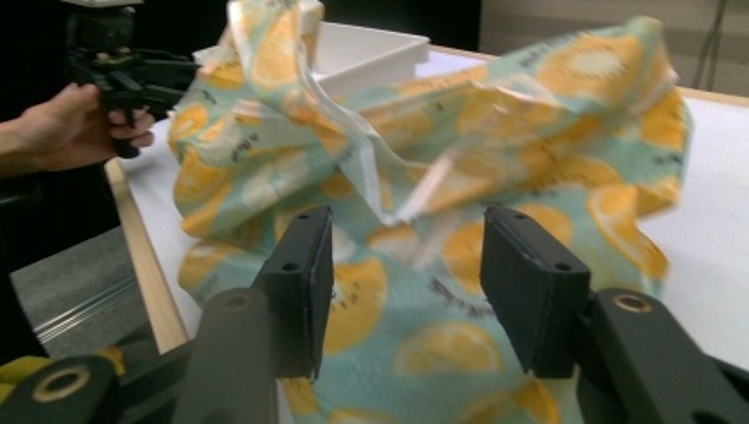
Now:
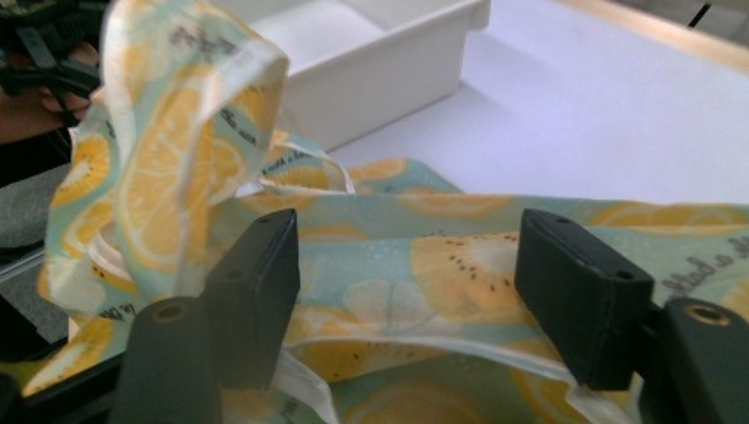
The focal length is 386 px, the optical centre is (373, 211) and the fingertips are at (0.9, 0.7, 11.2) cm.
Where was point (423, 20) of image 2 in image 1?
[387, 53]
